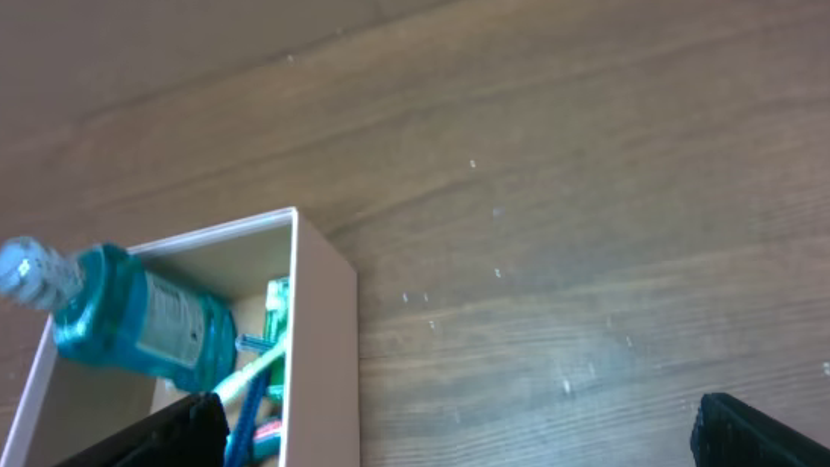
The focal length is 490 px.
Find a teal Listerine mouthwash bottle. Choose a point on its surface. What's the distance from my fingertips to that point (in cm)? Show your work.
Where the fingertips would meet: at (451, 421), depth ≈ 9.5 cm
Teal Listerine mouthwash bottle: at (138, 325), depth ≈ 31.8 cm
Forward = object depth - fingertip depth = 31.8 - 9.5 = 22.3 cm
Right of the fingertips ≈ -20.4 cm
Down from the fingertips ≈ 2.0 cm
Distance = √(forward² + right² + down²) = √(22.3² + (-20.4)² + 2.0²) = 30.3 cm
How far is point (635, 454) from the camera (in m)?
0.30
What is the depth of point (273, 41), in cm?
58.4
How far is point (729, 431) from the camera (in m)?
0.08
